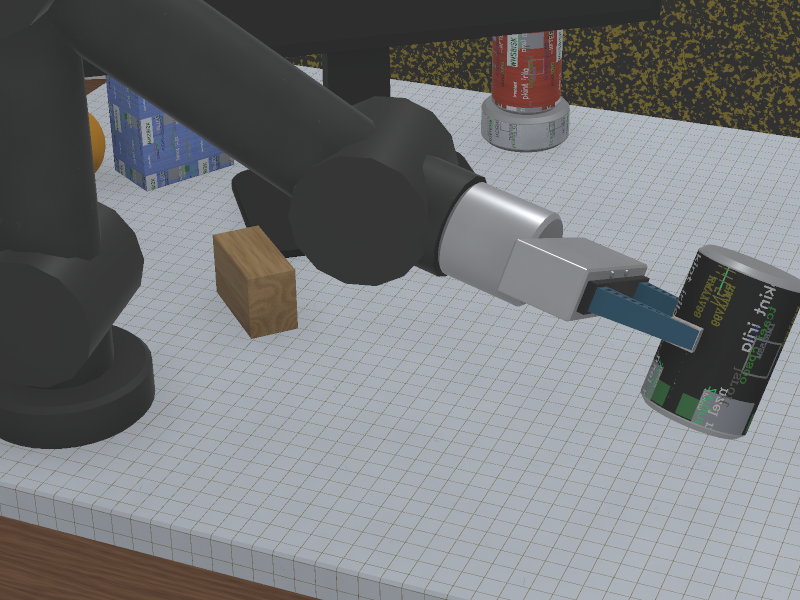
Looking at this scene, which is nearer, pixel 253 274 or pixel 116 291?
pixel 116 291

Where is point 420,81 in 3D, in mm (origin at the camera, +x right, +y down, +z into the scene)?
(22, -238, 1895)

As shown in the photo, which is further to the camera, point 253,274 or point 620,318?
point 253,274

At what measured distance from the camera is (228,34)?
45.09 inches

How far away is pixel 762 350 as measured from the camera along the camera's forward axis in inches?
43.51

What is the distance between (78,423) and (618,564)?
0.388 meters

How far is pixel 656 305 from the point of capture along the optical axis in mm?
1194

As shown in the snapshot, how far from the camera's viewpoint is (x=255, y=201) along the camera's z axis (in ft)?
5.084

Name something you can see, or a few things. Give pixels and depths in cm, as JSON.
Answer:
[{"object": "can", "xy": [728, 345], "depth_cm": 110.0}]

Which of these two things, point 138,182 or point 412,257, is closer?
point 412,257

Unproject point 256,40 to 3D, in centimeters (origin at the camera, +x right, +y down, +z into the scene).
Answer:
(-9.6, -17.4, 117.0)

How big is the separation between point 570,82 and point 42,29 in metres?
0.828

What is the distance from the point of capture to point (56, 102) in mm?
1133

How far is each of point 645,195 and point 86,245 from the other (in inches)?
22.90

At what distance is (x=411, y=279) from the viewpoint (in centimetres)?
143.8

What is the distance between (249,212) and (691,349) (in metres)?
0.544

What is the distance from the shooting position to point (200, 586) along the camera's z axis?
91.66 inches

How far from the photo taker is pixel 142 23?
1112mm
